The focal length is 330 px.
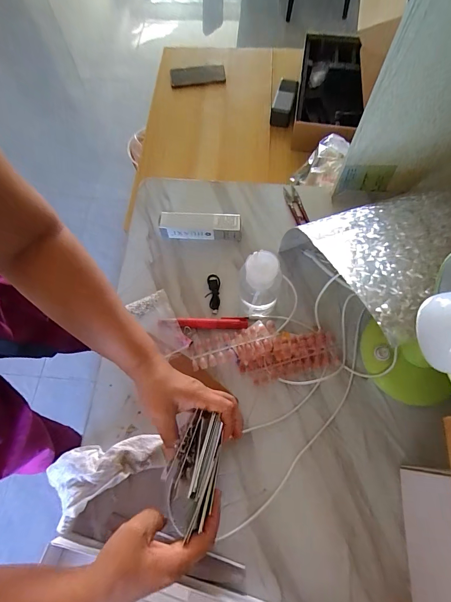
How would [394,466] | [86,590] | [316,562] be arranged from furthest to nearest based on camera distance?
[394,466] > [316,562] > [86,590]

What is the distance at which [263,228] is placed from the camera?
2.014 ft

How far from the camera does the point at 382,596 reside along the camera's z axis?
39.1 centimetres

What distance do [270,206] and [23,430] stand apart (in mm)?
704

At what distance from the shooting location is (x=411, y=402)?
1.534 ft

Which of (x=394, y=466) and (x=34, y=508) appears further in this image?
(x=34, y=508)

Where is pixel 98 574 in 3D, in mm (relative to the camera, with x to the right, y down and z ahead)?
(-115, 246, 300)

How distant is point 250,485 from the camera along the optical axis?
1.426 ft

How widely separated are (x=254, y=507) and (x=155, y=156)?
58.85 inches

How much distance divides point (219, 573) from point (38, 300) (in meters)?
0.38

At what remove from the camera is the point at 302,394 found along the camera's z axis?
1.569ft

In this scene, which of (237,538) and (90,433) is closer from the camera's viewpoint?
(237,538)

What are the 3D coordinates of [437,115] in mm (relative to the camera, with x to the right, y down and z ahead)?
(293, -256, 460)

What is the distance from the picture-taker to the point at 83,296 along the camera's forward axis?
0.38 meters

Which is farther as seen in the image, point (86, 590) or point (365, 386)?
point (365, 386)

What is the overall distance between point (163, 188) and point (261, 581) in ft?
2.04

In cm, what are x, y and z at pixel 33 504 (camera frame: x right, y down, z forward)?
(-64.2, 68.0, 111.1)

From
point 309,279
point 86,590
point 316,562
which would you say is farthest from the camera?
point 309,279

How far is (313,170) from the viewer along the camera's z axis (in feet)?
2.56

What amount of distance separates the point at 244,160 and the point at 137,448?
1173mm

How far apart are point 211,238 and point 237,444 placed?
1.097 ft

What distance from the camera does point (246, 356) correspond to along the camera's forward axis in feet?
1.62

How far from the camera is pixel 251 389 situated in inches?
18.88
